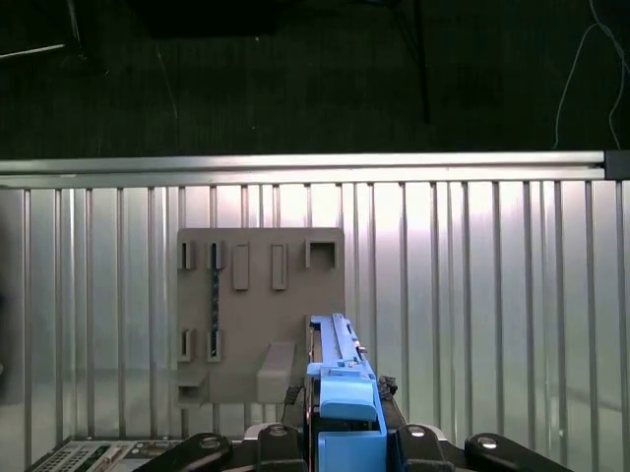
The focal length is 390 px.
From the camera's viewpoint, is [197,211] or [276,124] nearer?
[197,211]

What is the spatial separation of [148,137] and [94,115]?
0.650ft

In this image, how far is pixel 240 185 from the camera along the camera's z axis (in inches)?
19.30

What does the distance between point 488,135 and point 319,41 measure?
2.138 feet

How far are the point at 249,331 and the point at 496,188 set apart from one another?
0.359 metres

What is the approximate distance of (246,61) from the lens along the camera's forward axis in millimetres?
1308

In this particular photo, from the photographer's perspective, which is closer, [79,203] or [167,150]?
[79,203]

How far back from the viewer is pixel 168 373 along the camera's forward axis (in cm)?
48.6

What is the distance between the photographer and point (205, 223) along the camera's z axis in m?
0.488

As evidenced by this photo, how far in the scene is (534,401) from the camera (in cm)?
48.7

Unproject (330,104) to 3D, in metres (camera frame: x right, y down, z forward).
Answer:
(0.050, -0.455, 1.303)

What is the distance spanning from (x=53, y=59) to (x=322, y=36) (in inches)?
36.09

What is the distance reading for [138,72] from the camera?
130.9 centimetres

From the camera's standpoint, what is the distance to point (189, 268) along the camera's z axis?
0.479m

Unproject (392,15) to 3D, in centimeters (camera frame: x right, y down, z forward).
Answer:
(26.0, -76.3, 130.7)

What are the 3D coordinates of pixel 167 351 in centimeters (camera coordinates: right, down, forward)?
(-18.5, 13.9, 48.6)

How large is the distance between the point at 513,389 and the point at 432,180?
28.4 cm

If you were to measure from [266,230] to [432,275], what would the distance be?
215 millimetres

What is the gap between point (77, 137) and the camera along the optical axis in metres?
1.305

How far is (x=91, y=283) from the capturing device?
0.487 metres

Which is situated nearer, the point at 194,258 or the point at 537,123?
the point at 194,258
